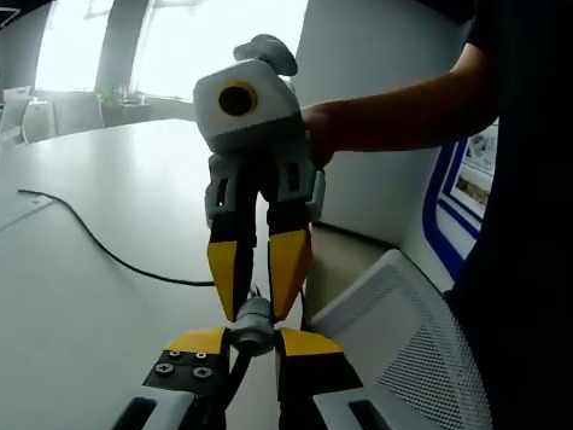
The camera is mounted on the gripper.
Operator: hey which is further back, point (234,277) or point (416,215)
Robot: point (416,215)
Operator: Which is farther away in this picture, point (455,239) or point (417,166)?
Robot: point (417,166)
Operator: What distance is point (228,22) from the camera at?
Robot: 2.06m
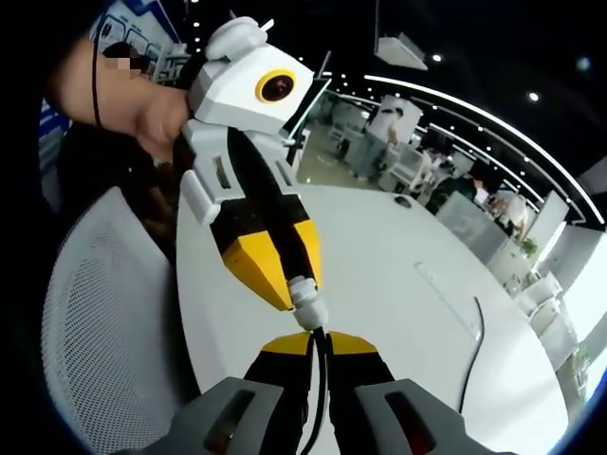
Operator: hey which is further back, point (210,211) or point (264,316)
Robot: point (264,316)
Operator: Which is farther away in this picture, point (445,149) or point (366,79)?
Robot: point (366,79)
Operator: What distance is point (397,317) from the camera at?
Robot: 0.36m
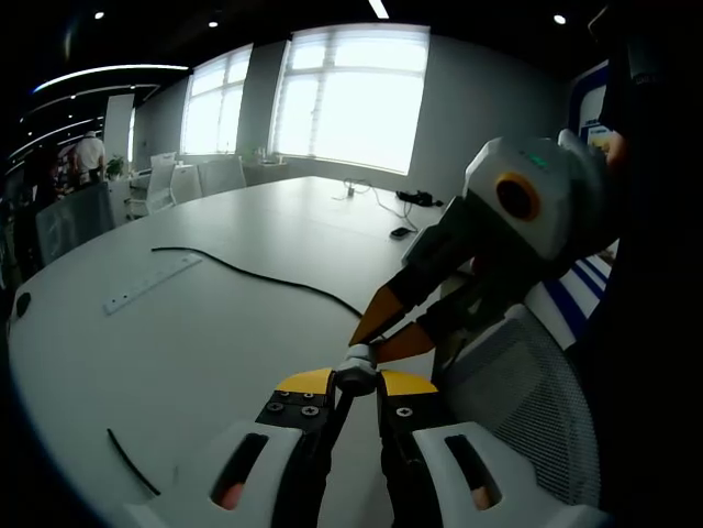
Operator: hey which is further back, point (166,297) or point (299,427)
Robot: point (166,297)
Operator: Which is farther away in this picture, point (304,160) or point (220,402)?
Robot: point (304,160)
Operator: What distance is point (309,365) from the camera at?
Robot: 0.31m
